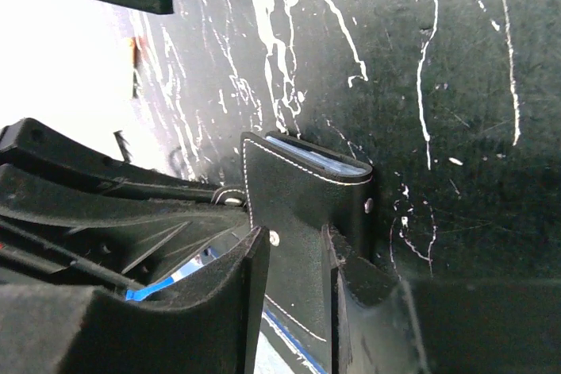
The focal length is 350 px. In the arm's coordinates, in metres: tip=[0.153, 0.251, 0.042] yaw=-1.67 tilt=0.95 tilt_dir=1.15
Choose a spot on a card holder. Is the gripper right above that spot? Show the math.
Card holder: pixel (307, 183)
Going straight down, the gripper lands at: (312, 222)
Gap right in the picture ≈ -0.005 m
Gap up in the picture ≈ 0.018 m
Picture right, in the arm's axes = (cos(yaw), sin(yaw)) = (cos(-1.67), sin(-1.67)) = (-0.099, -0.995)
Picture up, in the arm's axes = (-sin(yaw), cos(yaw)) = (0.995, -0.099)
Move = gap right * picture right + gap up * picture up = -0.005 * (-0.099, -0.995) + 0.018 * (0.995, -0.099) = (0.018, 0.003) m
New position = tip + move = (0.153, 0.251) + (0.018, 0.003) = (0.171, 0.254) m
Distance to move = sqrt(0.018^2 + 0.003^2) = 0.018 m
Lined up (within 0.02 m)? 0.018 < 0.02, so yes
